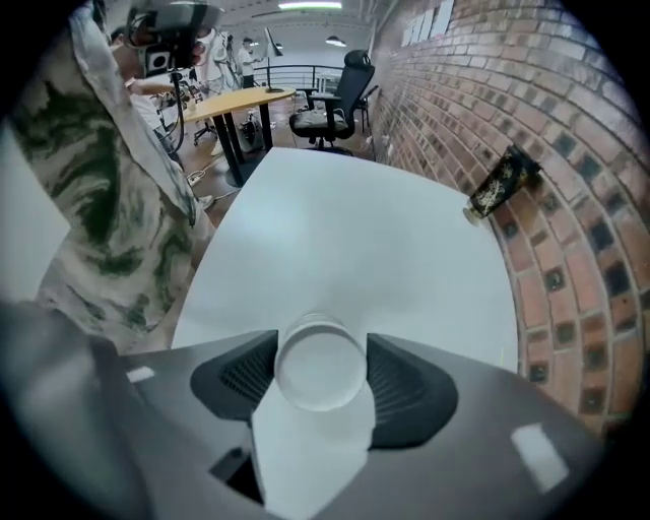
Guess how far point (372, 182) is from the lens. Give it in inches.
Depth: 11.3 inches.

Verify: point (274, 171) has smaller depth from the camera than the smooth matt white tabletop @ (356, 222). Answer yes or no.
No.

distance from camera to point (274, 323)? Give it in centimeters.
Maybe 16.4 centimeters.

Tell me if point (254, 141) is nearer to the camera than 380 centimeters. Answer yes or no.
Yes.

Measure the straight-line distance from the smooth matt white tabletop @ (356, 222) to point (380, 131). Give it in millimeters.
Around 2037 millimeters.

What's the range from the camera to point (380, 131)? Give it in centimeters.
About 149.1 centimeters.

